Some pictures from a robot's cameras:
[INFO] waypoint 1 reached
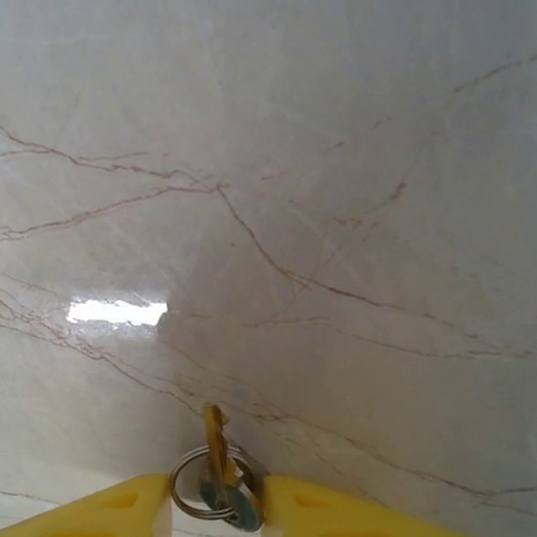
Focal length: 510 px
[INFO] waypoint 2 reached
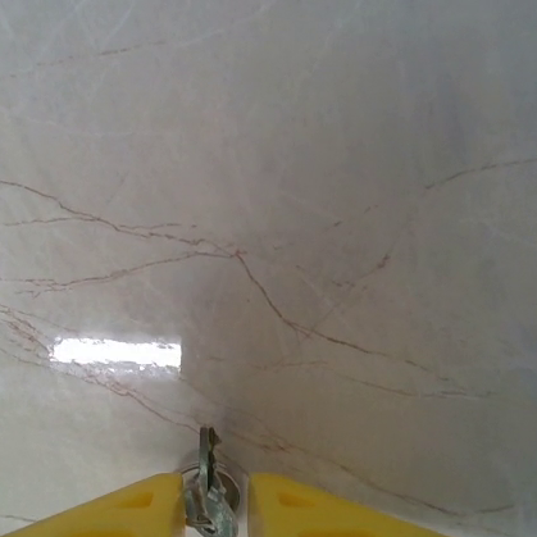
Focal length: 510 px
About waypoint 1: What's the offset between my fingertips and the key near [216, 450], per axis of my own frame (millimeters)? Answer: Right: 0 mm, up: 11 mm and forward: 1 mm.
